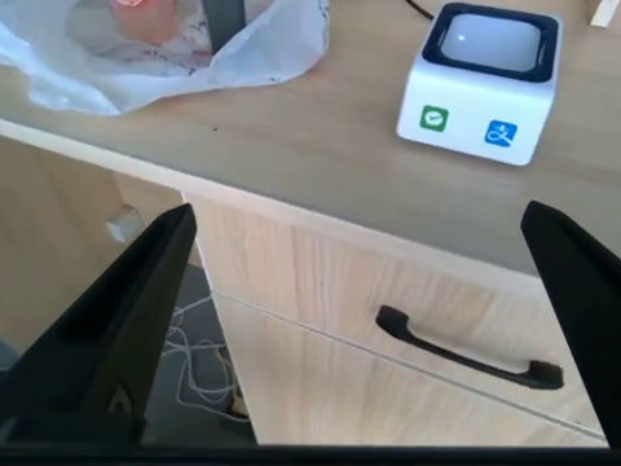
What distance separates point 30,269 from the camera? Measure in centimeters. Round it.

118 centimeters.

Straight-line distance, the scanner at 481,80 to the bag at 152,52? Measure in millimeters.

293 millimeters

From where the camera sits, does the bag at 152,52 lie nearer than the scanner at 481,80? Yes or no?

no

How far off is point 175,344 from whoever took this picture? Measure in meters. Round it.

1.27 meters, roughly.

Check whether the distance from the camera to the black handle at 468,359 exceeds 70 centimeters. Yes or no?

no

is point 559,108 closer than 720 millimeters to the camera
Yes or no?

yes

